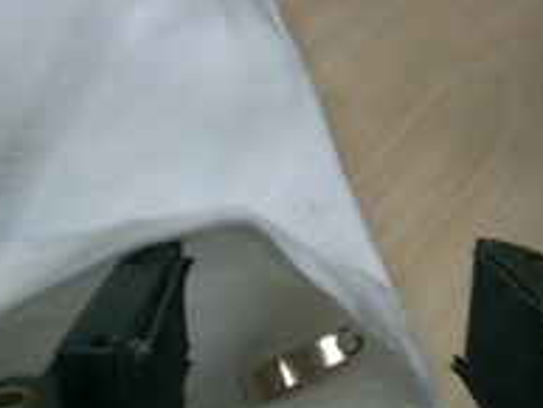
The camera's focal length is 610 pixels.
(1) Give an estimate of the distance between the spot at pixel column 119, row 296 and the spot at pixel column 496, row 232.
A: 14.2 centimeters B: 29.8 centimeters
Solution: A: 14.2 centimeters
(2) Is the spot at pixel column 521, row 215 nearer than 8 centimeters to the camera or not?
A: No B: Yes
Solution: A: No
(3) Is distance camera to the spot at pixel column 327, row 353 smaller than 36 centimeters?
A: Yes B: No
Solution: A: Yes
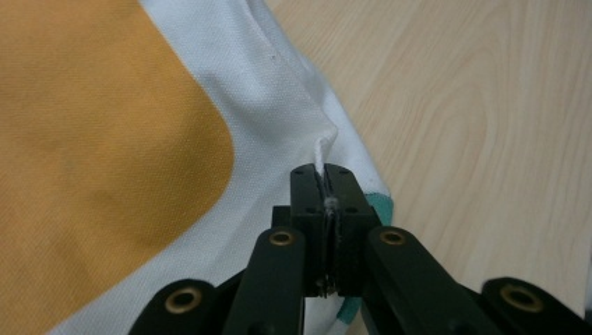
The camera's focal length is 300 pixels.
(4) Give an estimate of the distance between the spot at pixel column 264, row 215 and the spot at pixel column 138, row 193.
A: 2.7 centimeters B: 4.9 centimeters C: 9.0 centimeters D: 1.5 centimeters
Solution: B: 4.9 centimeters
(5) Is the spot at pixel column 556, row 236 nearer than 30 centimeters to the camera or not?
A: Yes B: No
Solution: A: Yes
(6) Is distance camera to the spot at pixel column 532, row 150 smaller than 25 centimeters?
A: Yes B: No
Solution: A: Yes
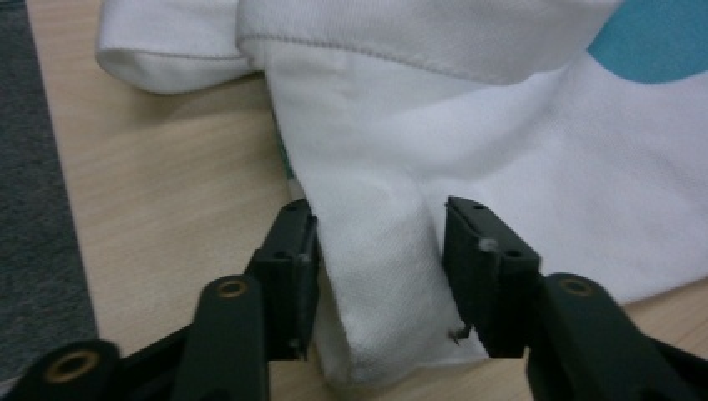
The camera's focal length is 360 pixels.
(7) Give an estimate of the distance between the tote bag at pixel column 468, row 167 and the spot at pixel column 495, row 216.
A: 3.0 centimeters B: 9.6 centimeters C: 5.4 centimeters D: 1.7 centimeters
Solution: C: 5.4 centimeters
(8) Is the tote bag at pixel column 468, row 167 nearer than 10 centimeters to the camera or not?
A: No B: Yes
Solution: A: No
(9) Is distance camera to the spot at pixel column 127, row 62 smaller than 6 centimeters?
A: No B: Yes
Solution: A: No
